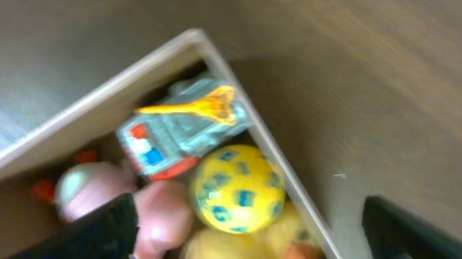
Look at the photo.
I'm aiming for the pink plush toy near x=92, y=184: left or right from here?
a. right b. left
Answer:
b
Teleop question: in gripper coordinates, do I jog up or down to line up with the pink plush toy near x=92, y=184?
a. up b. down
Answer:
b
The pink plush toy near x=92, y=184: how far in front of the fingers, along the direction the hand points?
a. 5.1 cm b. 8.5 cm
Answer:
b
